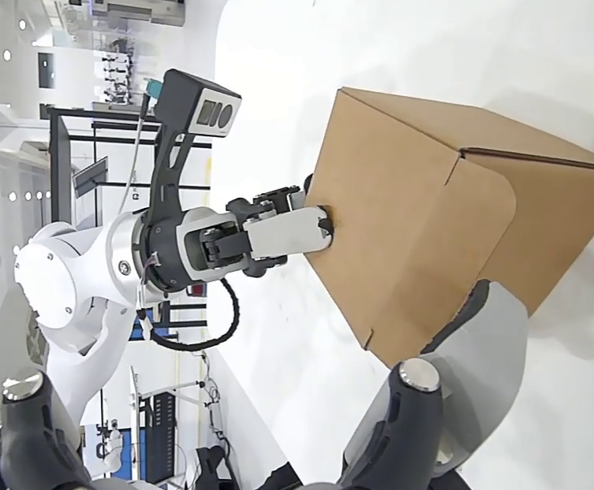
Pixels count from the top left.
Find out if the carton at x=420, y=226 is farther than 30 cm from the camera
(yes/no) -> No.
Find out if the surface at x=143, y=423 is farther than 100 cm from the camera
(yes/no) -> Yes.
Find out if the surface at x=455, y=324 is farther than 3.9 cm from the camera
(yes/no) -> Yes.
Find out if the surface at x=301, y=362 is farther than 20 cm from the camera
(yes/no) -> Yes.
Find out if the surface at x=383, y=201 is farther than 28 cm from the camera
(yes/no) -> No.
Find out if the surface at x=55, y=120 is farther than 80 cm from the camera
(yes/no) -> Yes.
